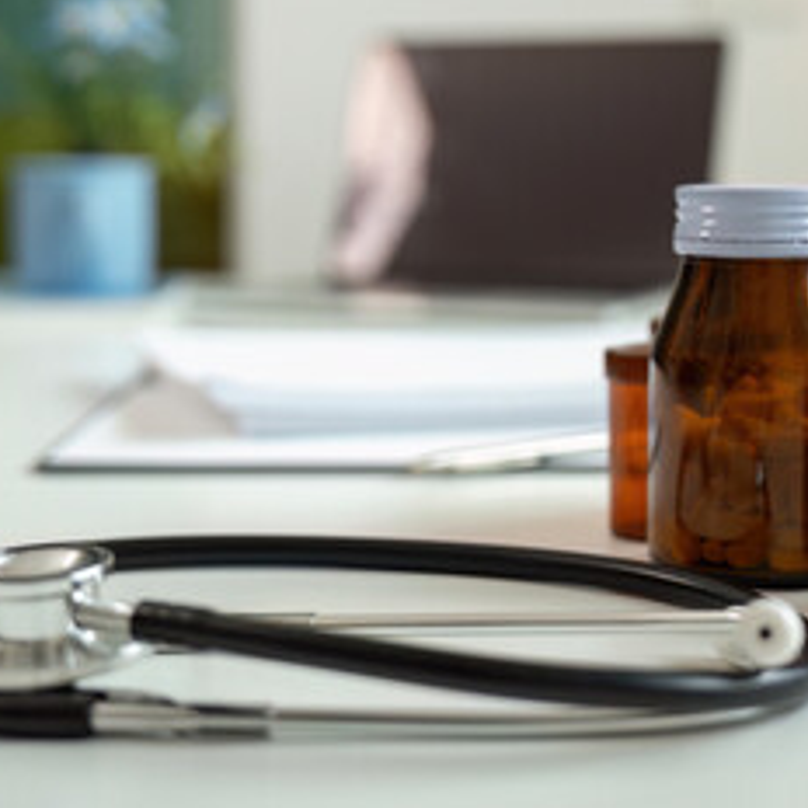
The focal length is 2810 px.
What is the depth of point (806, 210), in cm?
78.2
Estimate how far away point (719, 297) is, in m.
0.796
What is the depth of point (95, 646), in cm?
69.7
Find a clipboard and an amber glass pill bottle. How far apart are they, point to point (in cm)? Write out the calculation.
Clipboard: pixel (210, 444), depth ≈ 107.4 cm
Amber glass pill bottle: pixel (760, 391), depth ≈ 78.8 cm
Difference across the image ≈ 18.5 cm
Depth difference = 107.4 - 78.8 = 28.6 cm
Distance = sqrt(difference across the image^2 + depth difference^2) = sqrt(18.5^2 + 28.6^2) = 34.1 cm
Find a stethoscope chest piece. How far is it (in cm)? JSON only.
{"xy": [29, 625], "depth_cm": 68.6}
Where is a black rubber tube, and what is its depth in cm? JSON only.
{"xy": [287, 642], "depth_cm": 66.2}
